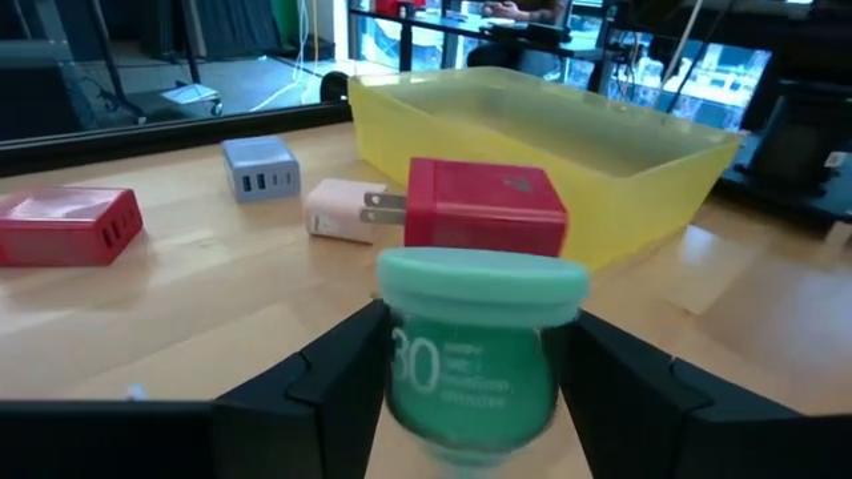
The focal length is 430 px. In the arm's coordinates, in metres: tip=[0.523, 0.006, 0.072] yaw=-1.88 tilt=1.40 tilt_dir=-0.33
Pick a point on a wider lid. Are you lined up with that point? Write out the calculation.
Wider lid: pixel (482, 288)
Where the gripper would land if it went straight down: below the picture
Offset right in the picture ≈ -0.004 m
Offset up in the picture ≈ -0.024 m (measured in the arm's xy plane; from this camera angle, the point appears above the landing spot)
Picture right, in the arm's axes = (cos(yaw), sin(yaw)) = (cos(-1.88), sin(-1.88)) = (-0.304, -0.953)
Picture up, in the arm's axes = (-sin(yaw), cos(yaw)) = (0.953, -0.304)
Move = offset right × picture right + offset up × picture up = -0.004 × (-0.304, -0.953) + (-0.024) × (0.953, -0.304) = (-0.022, 0.011) m
Goal = tip + move = (0.523, 0.006) + (-0.022, 0.011) = (0.501, 0.017) m
Length of the move = √((-0.022)² + 0.011²) = 0.025 m
Lined up (within 0.02 m)? 0.025 ≥ 0.02, so no
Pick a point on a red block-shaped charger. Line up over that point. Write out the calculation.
Red block-shaped charger: pixel (486, 206)
Where the gripper would land if it went straight down: below the picture
Offset right in the picture ≈ 0.008 m
Offset up in the picture ≈ 0.050 m
Picture right, in the arm's axes = (cos(yaw), sin(yaw)) = (cos(-1.88), sin(-1.88)) = (-0.304, -0.953)
Picture up, in the arm's axes = (-sin(yaw), cos(yaw)) = (0.953, -0.304)
Move = offset right × picture right + offset up × picture up = 0.008 × (-0.304, -0.953) + 0.050 × (0.953, -0.304) = (0.045, -0.023) m
Goal = tip + move = (0.523, 0.006) + (0.045, -0.023) = (0.568, -0.017) m
Length of the move = √(0.045² + (-0.023)²) = 0.051 m
Lined up before the move (within 0.02 m)? 0.051 ≥ 0.02, so no
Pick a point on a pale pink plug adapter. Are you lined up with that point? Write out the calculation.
Pale pink plug adapter: pixel (349, 210)
Where the gripper would land if it went straight down: below the picture
Offset right in the picture ≈ -0.053 m
Offset up in the picture ≈ 0.148 m
Picture right, in the arm's axes = (cos(yaw), sin(yaw)) = (cos(-1.88), sin(-1.88)) = (-0.304, -0.953)
Picture up, in the arm's axes = (-sin(yaw), cos(yaw)) = (0.953, -0.304)
Move = offset right × picture right + offset up × picture up = -0.053 × (-0.304, -0.953) + 0.148 × (0.953, -0.304) = (0.157, 0.006) m
Goal = tip + move = (0.523, 0.006) + (0.157, 0.006) = (0.680, 0.012) m
Length of the move = √(0.157² + 0.006²) = 0.157 m
Lined up (within 0.02 m)? 0.157 ≥ 0.02, so no
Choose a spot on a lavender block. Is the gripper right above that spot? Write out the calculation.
Lavender block: pixel (261, 168)
Where the gripper would land if it went straight down: below the picture
Offset right in the picture ≈ -0.123 m
Offset up in the picture ≈ 0.199 m
Picture right, in the arm's axes = (cos(yaw), sin(yaw)) = (cos(-1.88), sin(-1.88)) = (-0.304, -0.953)
Picture up, in the arm's axes = (-sin(yaw), cos(yaw)) = (0.953, -0.304)
Move = offset right × picture right + offset up × picture up = -0.123 × (-0.304, -0.953) + 0.199 × (0.953, -0.304) = (0.227, 0.057) m
Goal = tip + move = (0.523, 0.006) + (0.227, 0.057) = (0.750, 0.063) m
Length of the move = √(0.227² + 0.057²) = 0.234 m
Lined up (within 0.02 m)? 0.234 ≥ 0.02, so no
